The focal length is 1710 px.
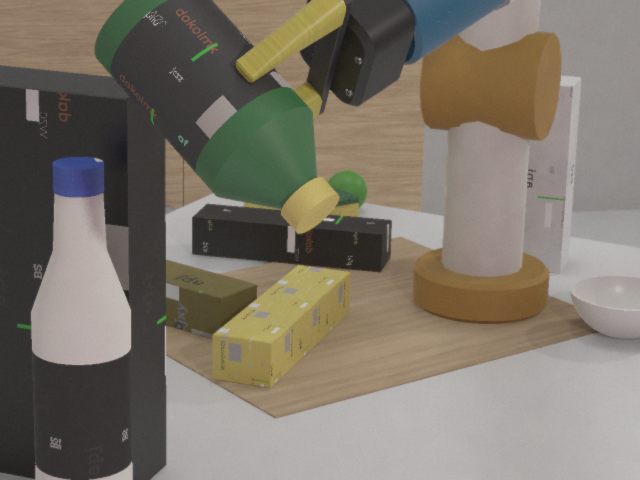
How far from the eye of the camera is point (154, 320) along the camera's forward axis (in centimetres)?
110.3

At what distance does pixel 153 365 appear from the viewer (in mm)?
1111

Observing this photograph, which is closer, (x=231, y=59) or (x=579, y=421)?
(x=231, y=59)

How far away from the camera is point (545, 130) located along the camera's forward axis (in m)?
1.419

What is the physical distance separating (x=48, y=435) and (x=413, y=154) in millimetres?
2088

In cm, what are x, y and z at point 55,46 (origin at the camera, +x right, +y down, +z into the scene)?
(-44.7, -32.7, 288.4)

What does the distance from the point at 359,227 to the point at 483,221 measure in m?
0.167

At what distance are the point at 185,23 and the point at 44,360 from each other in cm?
23.6

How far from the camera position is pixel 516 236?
144.2 centimetres

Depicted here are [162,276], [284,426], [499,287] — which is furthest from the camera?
[499,287]

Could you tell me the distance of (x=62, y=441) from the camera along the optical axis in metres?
1.029

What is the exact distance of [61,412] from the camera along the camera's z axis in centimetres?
102.4

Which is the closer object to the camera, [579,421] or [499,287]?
[579,421]

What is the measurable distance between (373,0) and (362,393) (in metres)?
0.425

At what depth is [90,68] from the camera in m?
2.908

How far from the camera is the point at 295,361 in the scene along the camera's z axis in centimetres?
133.0

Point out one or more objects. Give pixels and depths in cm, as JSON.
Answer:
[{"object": "box", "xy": [280, 326], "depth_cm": 130.6}]

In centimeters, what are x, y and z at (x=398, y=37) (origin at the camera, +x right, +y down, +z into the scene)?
(4.3, -11.1, 93.5)
